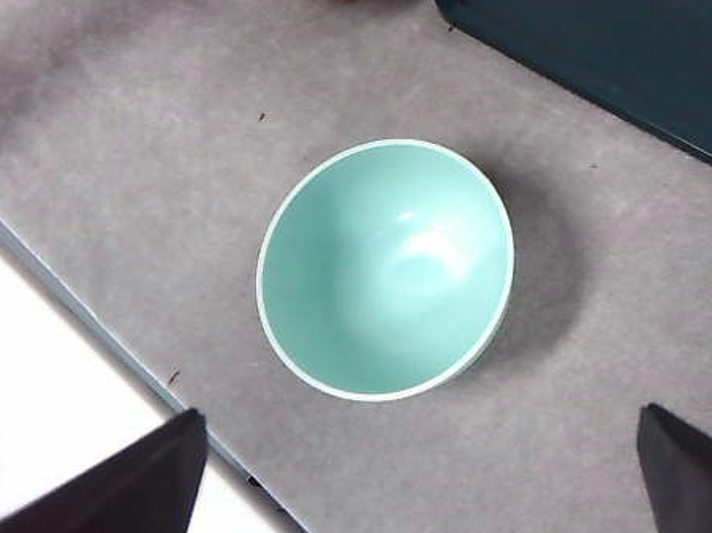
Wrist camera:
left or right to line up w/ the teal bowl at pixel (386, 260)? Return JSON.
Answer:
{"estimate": "left"}
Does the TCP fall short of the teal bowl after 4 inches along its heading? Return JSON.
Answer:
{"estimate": true}
